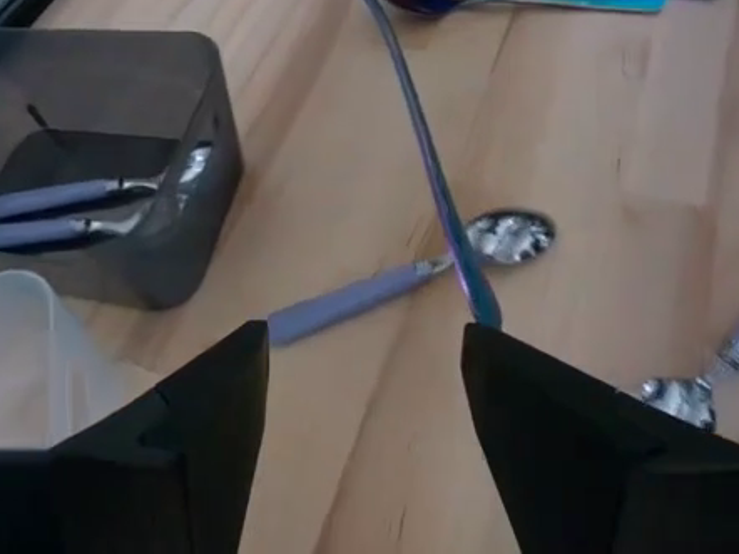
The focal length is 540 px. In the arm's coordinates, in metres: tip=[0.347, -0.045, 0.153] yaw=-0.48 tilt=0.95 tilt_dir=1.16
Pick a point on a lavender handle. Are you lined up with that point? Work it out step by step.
Lavender handle: pixel (50, 230)
Going straight down, the gripper lands at: (385, 501)
Error right in the image ≈ -0.192 m
Error up in the image ≈ 0.153 m
Image right, in the arm's axes = (cos(yaw), sin(yaw)) = (cos(-0.48), sin(-0.48)) = (0.887, -0.462)
Image up, in the arm's axes = (-sin(yaw), cos(yaw)) = (0.462, 0.887)
Move = error right × image right + error up × image up = -0.192 × (0.887, -0.462) + 0.153 × (0.462, 0.887) = (-0.100, 0.224) m
Goal = tip + move = (0.347, -0.045) + (-0.100, 0.224) = (0.247, 0.179) m
Length of the move = √((-0.100)² + 0.224²) = 0.245 m
Lined up (within 0.02 m)? 0.245 ≥ 0.02, so no
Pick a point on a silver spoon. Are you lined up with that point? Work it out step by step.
Silver spoon: pixel (512, 235)
Going straight down, the gripper lands at: (385, 501)
Error right in the image ≈ 0.076 m
Error up in the image ≈ 0.127 m
Image right, in the arm's axes = (cos(yaw), sin(yaw)) = (cos(-0.48), sin(-0.48)) = (0.887, -0.462)
Image up, in the arm's axes = (-sin(yaw), cos(yaw)) = (0.462, 0.887)
Move = error right × image right + error up × image up = 0.076 × (0.887, -0.462) + 0.127 × (0.462, 0.887) = (0.126, 0.078) m
Goal = tip + move = (0.347, -0.045) + (0.126, 0.078) = (0.473, 0.033) m
Length of the move = √(0.126² + 0.078²) = 0.148 m
Lined up (within 0.02 m)? 0.148 ≥ 0.02, so no
